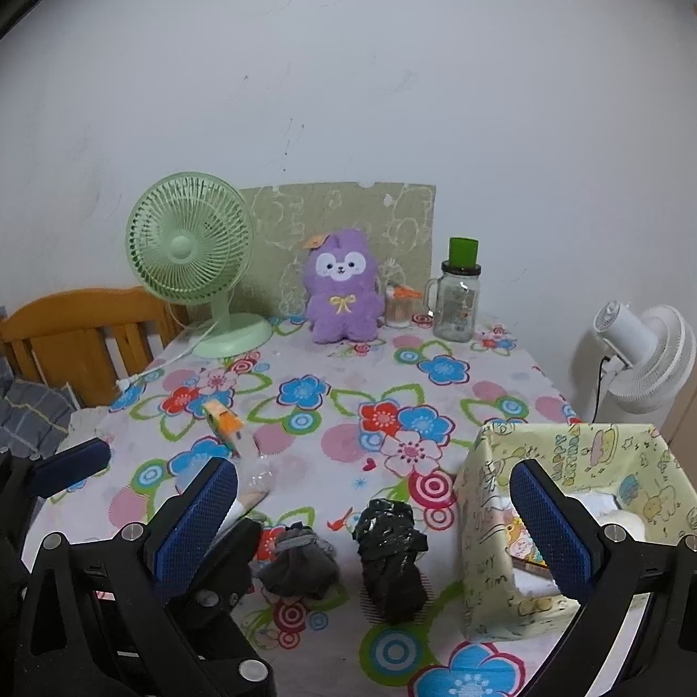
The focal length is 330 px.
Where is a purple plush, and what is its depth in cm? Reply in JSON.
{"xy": [343, 306], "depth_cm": 56.8}
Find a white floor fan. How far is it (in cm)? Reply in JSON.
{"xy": [653, 347], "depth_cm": 56.2}
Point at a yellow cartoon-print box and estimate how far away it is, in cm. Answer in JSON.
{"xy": [627, 460], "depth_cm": 25.3}
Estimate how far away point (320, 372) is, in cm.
50.8
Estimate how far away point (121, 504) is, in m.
0.264
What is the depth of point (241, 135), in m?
0.506
